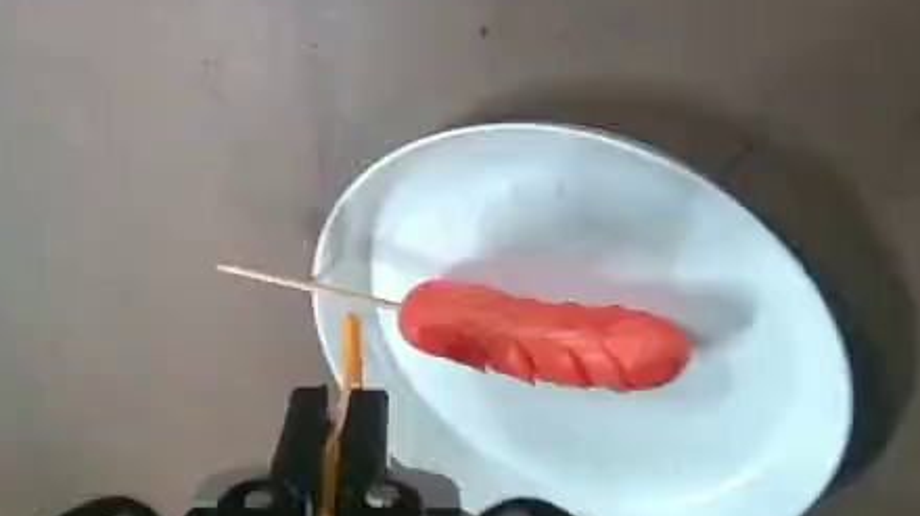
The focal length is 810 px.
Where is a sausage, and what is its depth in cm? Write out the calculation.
Location: (567, 343)
Opposite edges: (399, 317), (687, 360)
Apparent span = √((687 − 399)² + (360 − 317)²) = 291 px
Actual span ≈ 9.5 cm
Depth = focal length × actual span ÷ apparent span = 810 × 9.5 ÷ 291 = 26.4 cm
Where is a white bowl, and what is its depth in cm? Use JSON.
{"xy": [693, 468], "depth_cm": 28.9}
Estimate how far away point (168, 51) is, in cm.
31.9
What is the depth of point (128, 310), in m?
0.407
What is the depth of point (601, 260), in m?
0.268
